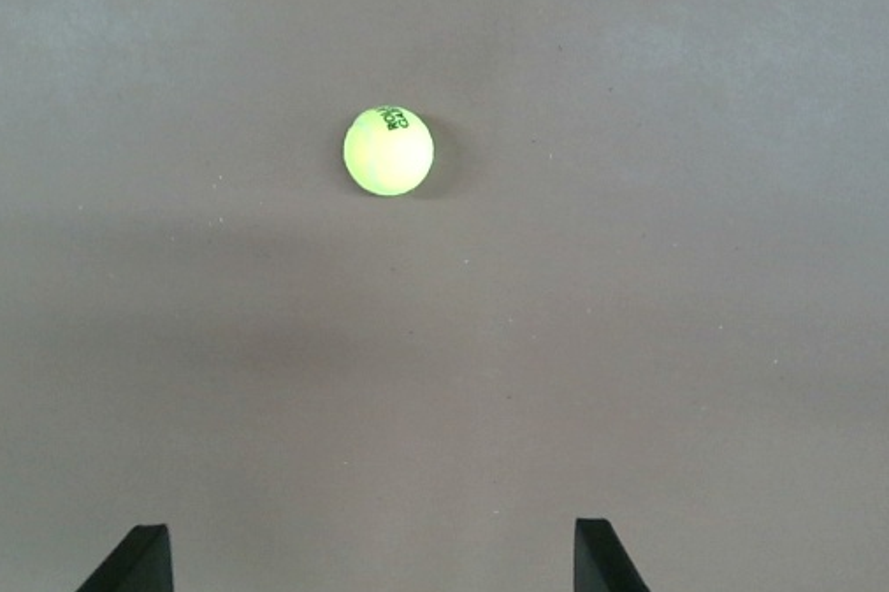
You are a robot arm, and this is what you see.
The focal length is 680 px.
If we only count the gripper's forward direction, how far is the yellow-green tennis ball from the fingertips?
approx. 34.5 centimetres
